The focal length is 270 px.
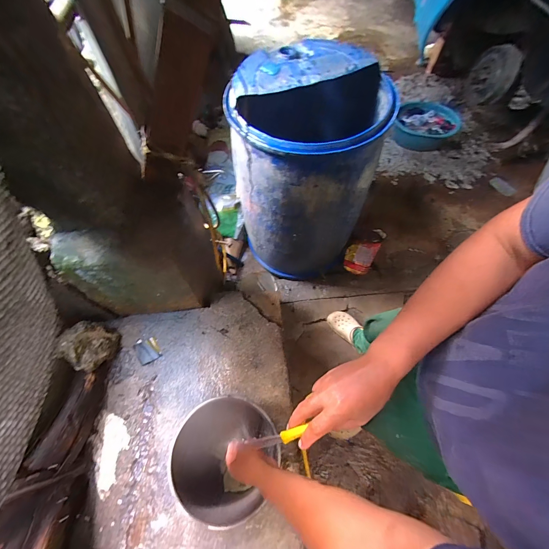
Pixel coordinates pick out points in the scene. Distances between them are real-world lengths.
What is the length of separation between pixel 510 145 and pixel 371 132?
1697 millimetres

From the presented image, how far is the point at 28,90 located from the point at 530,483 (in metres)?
0.720

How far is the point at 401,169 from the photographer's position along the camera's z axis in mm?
1930

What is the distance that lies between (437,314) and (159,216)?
0.670 metres

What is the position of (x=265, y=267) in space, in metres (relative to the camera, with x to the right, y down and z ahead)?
(-0.051, -0.043, 1.546)

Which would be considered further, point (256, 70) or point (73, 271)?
point (256, 70)

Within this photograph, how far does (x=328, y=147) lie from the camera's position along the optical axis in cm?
77.7

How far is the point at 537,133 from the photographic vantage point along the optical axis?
178.4 centimetres

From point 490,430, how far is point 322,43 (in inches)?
46.58

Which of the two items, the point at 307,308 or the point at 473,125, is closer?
the point at 307,308

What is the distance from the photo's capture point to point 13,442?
38.3 centimetres

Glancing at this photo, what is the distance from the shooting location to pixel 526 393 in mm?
278

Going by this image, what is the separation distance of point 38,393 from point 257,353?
56.2cm

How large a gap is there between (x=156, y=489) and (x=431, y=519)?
1.090 m

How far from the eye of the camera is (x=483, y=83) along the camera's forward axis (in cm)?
167.3

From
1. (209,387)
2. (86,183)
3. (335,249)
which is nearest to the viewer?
(86,183)

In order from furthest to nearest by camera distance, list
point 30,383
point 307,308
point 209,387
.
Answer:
1. point 307,308
2. point 209,387
3. point 30,383

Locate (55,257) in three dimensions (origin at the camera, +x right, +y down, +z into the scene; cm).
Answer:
(-51.8, -4.0, 64.4)

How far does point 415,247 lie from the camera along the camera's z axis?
1654 millimetres

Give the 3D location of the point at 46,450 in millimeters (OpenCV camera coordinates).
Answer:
(-526, 405, 633)

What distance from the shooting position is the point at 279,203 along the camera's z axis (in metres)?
0.992

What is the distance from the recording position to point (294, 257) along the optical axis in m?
1.271
